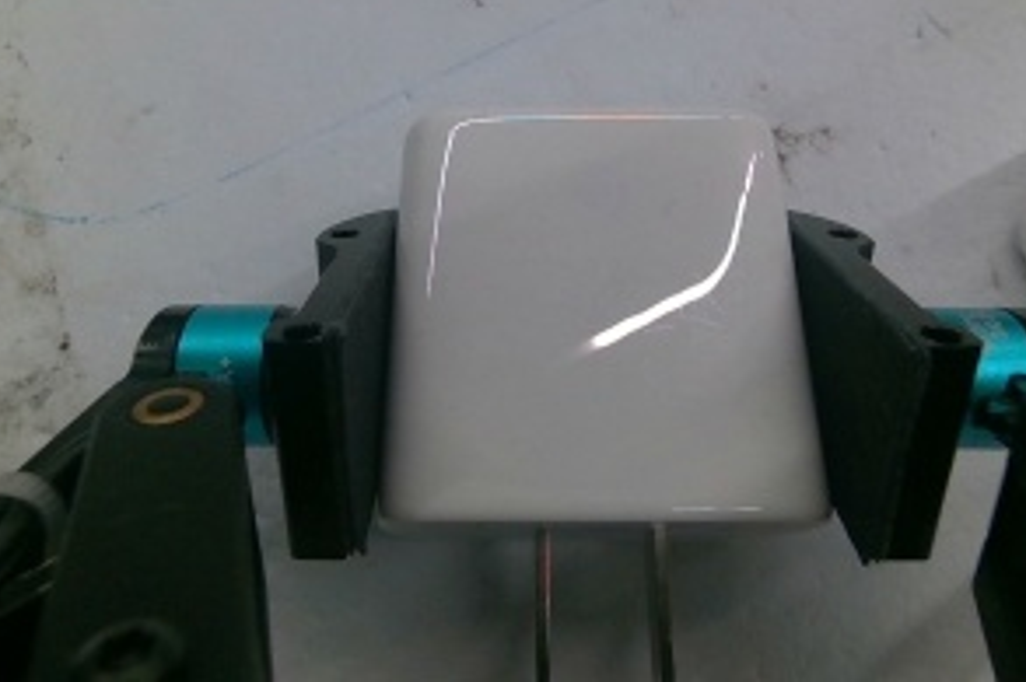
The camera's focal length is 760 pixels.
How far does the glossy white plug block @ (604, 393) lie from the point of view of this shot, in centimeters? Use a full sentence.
From where the picture was taken, the glossy white plug block @ (604, 393) is about 7.7 centimeters away.
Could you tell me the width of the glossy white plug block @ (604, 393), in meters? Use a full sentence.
Measured across, the glossy white plug block @ (604, 393) comes to 0.042 meters.
